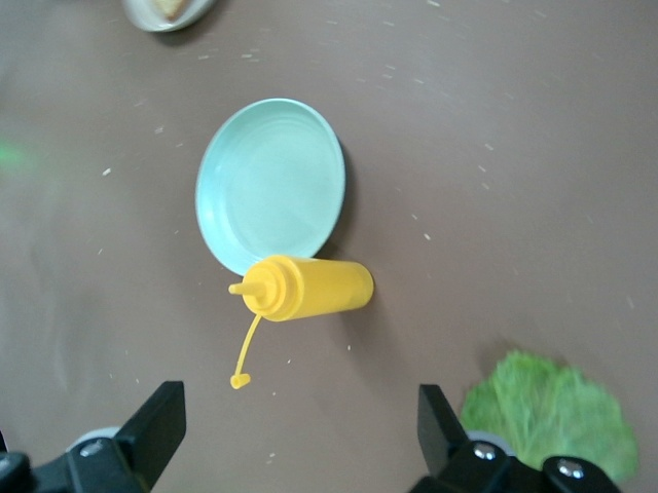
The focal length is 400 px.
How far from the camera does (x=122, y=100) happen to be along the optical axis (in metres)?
0.607

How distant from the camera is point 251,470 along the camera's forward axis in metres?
0.451

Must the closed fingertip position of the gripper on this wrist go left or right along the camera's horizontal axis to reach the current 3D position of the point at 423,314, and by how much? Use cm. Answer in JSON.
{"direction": "right", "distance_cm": 9.5}

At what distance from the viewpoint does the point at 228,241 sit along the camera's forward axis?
472 millimetres

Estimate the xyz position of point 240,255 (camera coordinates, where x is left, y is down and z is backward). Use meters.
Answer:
(0.106, 0.008, -0.461)

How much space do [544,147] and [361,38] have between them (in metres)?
0.219

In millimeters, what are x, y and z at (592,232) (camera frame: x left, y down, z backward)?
(-205, -12, -310)

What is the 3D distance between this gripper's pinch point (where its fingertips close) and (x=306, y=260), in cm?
15.0

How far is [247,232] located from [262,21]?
26.1 centimetres

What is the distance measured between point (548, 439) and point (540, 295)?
4.34 inches

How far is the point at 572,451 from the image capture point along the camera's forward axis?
0.968 ft

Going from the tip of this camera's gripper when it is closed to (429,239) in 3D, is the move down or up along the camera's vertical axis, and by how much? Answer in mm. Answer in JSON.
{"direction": "up", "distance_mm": 68}

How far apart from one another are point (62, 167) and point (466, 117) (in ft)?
2.178

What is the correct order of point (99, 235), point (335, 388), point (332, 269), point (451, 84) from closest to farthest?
point (332, 269) < point (451, 84) < point (335, 388) < point (99, 235)

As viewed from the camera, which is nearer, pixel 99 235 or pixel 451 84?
pixel 451 84

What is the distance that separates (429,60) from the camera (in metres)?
0.380

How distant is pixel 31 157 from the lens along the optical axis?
0.727 meters

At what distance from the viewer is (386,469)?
376mm

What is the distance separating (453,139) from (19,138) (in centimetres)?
81.5

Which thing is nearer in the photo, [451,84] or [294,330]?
[451,84]

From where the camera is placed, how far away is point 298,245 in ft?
1.406

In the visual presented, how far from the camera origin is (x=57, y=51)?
707mm

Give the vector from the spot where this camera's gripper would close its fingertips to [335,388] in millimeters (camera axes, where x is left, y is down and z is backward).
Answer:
(-15, 84, -243)

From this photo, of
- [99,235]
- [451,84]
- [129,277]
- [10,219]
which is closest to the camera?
[451,84]

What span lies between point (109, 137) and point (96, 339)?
314 mm

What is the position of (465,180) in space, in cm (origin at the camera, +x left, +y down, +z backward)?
(-12.0, -6.1, -35.8)
